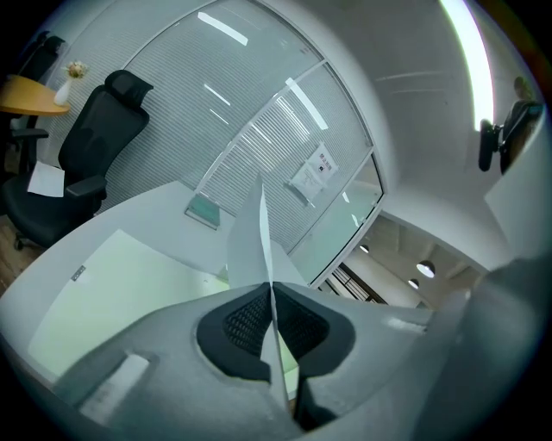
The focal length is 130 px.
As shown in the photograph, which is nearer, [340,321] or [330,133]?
[340,321]

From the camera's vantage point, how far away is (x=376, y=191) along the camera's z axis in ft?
5.847

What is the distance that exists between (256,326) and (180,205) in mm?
644

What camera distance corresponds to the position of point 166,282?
0.744 ft

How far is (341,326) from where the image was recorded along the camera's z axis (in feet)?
0.172

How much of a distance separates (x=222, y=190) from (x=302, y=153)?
711 mm

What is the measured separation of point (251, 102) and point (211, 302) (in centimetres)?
110.3

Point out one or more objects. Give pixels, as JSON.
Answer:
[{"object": "sheet", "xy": [258, 238]}]

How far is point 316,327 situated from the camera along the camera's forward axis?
0.213ft

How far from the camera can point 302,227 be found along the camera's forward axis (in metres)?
1.348

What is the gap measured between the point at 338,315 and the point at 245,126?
1.036 metres

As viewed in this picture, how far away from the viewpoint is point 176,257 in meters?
0.309

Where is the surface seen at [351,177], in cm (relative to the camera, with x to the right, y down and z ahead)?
(87.8, -47.9, 132.6)

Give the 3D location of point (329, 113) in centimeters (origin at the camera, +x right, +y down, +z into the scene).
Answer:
(50.9, -98.4, 94.8)

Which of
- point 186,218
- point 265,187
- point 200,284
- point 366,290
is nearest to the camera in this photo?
point 200,284

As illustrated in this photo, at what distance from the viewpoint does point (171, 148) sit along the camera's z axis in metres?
0.664

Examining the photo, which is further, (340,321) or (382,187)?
(382,187)

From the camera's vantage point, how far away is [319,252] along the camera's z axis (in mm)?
1808
